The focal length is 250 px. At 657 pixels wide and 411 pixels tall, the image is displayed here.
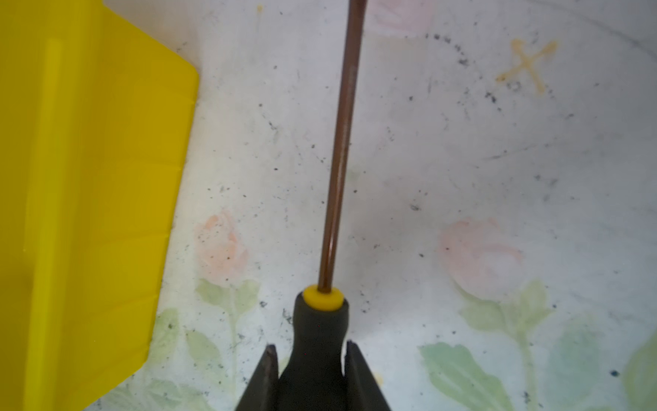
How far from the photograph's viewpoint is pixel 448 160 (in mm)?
133

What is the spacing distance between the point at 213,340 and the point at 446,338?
0.506 ft

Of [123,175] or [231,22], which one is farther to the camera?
[231,22]

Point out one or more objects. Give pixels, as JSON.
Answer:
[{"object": "screwdriver", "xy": [319, 326]}]

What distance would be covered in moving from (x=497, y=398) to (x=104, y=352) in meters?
0.230

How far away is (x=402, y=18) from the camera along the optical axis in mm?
133

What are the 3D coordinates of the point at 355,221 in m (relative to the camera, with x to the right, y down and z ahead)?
(0.015, 0.009, 0.145)

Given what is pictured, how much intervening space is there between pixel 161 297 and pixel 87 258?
0.074 metres

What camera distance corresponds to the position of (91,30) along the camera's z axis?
0.313 feet

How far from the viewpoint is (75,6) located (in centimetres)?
9.0

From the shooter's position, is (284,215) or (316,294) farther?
(284,215)

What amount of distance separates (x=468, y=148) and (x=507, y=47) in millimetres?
46

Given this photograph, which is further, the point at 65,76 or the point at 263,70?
the point at 263,70

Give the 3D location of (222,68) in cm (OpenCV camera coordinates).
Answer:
(-6.9, -8.2, 15.8)

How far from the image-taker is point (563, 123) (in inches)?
4.79

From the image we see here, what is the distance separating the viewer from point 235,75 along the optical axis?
157 millimetres

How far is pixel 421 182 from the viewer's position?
136 mm

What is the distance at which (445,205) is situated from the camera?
0.134 meters
